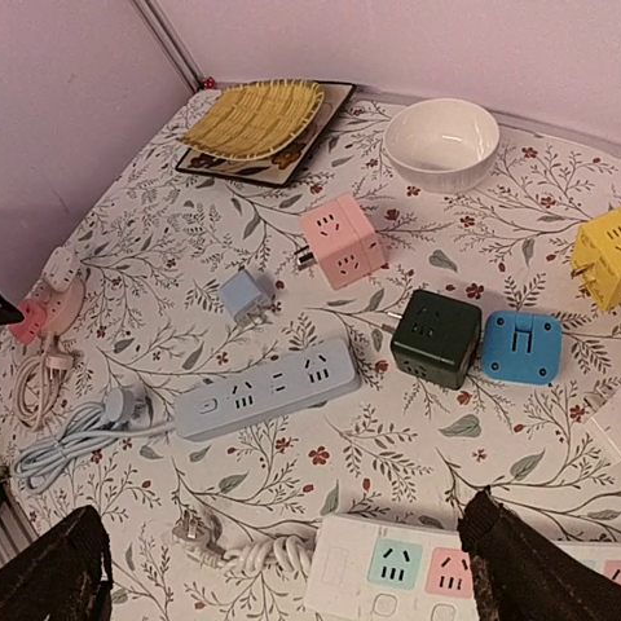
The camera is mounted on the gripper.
Would panning the wrist camera slightly left bring the dark green cube socket near (435, 337) nearer the image centre? Answer in JSON. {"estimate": "no"}
Nudging the dark green cube socket near (435, 337) sideways with fingers on its left side in the camera's view: toward the gripper or away from the gripper? Answer in JSON. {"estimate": "away from the gripper"}
After swapping the positions of the blue cube socket near (523, 347) and the blue power strip in an editor, which side of the blue cube socket near (523, 347) is the blue power strip on, left or right? Answer in JSON. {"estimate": "right"}
If I drag the blue power strip straight toward the blue cube socket near (523, 347), which way does it move in the image, left or right? Answer in JSON. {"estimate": "right"}
